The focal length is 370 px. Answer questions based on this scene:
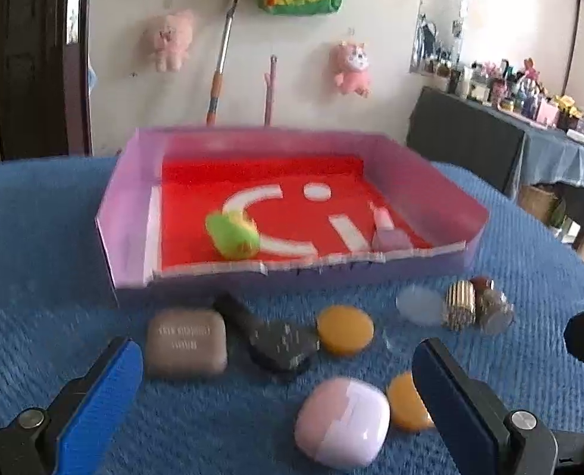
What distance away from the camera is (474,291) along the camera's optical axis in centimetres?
26.4

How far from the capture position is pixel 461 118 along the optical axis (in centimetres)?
133.7

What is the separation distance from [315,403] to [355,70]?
1437mm

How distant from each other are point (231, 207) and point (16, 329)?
237mm

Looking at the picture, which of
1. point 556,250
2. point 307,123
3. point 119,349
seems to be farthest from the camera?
point 307,123

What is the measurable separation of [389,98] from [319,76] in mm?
360

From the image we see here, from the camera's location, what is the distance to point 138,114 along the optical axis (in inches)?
50.50

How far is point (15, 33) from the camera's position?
0.675 m

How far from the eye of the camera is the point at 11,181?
0.380 meters

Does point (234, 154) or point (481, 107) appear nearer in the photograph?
point (234, 154)

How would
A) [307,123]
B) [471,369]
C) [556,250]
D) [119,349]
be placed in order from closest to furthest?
[119,349] → [471,369] → [556,250] → [307,123]

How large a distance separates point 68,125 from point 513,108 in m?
1.755

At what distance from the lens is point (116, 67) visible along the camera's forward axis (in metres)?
1.159

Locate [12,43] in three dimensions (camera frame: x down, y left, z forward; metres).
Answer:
(-0.558, 0.779, 0.697)

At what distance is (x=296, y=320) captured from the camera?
24.6 cm

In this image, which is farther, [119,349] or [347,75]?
[347,75]

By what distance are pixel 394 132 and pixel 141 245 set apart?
1.575 metres

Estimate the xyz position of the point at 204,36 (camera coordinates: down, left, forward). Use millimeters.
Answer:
(-753, 319, 1194)

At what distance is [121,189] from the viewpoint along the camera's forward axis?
300 millimetres

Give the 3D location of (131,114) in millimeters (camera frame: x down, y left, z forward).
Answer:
(-485, 622, 1273)

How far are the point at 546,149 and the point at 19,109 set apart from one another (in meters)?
1.858

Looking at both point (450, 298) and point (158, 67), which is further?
point (158, 67)

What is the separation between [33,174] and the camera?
403mm
